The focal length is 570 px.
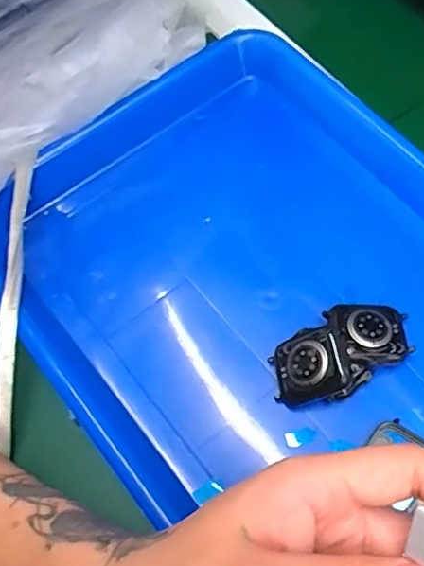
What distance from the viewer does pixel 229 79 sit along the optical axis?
1.360ft

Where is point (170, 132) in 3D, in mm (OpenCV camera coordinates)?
(-24, -100, 413)

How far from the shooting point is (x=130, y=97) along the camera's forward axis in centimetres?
39.0

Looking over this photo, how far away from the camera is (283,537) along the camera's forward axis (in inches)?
7.01

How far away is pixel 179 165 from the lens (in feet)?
1.403

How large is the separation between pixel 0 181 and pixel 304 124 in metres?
0.197

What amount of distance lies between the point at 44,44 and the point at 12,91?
32 millimetres

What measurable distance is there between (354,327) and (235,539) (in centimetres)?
15.3

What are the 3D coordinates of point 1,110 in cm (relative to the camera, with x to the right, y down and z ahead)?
(-11.6, -9.6, 35.9)

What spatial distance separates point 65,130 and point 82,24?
0.061 metres

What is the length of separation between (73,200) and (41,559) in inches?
9.87

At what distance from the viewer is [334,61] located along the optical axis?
76.7cm

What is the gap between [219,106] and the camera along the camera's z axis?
0.420 m

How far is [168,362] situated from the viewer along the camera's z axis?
0.337 m

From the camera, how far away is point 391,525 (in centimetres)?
18.7

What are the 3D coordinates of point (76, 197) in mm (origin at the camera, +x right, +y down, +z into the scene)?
(-87, -54, 405)

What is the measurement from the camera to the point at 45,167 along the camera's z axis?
1.258 ft
